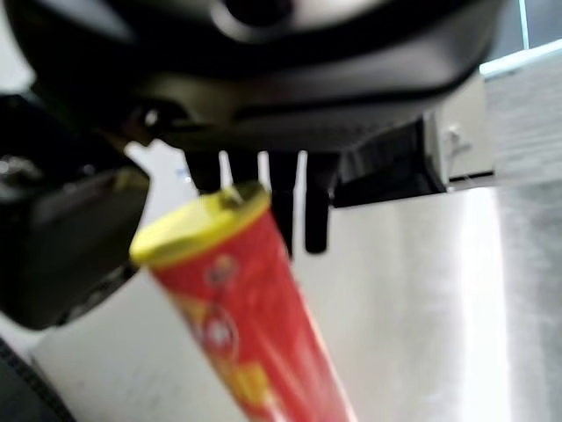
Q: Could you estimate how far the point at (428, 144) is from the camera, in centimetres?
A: Depth: 98 cm.
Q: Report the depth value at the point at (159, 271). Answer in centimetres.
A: Looks like 11 cm.
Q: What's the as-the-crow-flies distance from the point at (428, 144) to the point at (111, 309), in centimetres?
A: It's about 113 cm.
